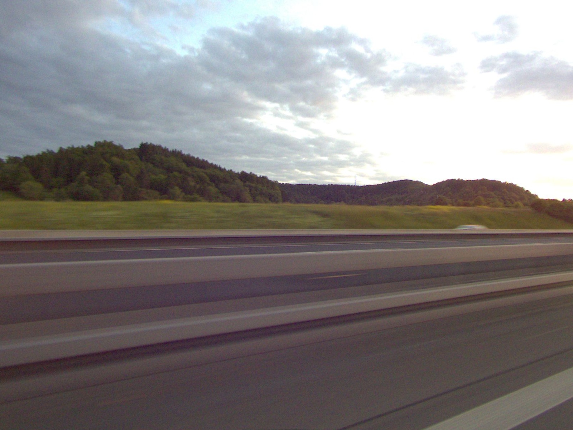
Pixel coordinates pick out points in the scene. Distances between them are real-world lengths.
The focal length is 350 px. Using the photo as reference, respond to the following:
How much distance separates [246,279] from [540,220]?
303ft

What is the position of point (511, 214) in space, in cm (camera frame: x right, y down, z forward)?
(4739, -4, 7328)

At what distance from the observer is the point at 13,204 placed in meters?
35.8

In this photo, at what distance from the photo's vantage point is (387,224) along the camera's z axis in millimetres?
51219

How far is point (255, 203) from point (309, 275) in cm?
5129

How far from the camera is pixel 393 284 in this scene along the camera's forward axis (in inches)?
320

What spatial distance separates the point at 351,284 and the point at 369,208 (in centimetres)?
5208

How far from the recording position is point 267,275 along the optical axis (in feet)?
9.88

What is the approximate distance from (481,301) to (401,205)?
216 feet

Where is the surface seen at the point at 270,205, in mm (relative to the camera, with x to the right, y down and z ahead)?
(-2332, -1357, 51657)

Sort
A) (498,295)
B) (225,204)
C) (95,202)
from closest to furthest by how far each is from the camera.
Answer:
(498,295) → (95,202) → (225,204)

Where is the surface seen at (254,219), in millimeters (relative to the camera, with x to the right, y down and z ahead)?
(-3808, 494, 42717)

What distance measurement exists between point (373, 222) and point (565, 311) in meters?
45.7

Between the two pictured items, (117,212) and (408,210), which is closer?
(117,212)

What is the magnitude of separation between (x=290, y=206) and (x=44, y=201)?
30.5 meters

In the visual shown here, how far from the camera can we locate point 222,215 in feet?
137

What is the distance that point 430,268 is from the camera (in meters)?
4.27

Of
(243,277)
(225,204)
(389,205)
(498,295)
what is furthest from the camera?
(389,205)

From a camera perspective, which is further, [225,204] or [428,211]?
[428,211]

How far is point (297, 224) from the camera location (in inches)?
1750

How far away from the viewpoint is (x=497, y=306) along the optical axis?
14.0 feet

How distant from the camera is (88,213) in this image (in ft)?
116

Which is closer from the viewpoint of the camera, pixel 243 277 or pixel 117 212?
pixel 243 277
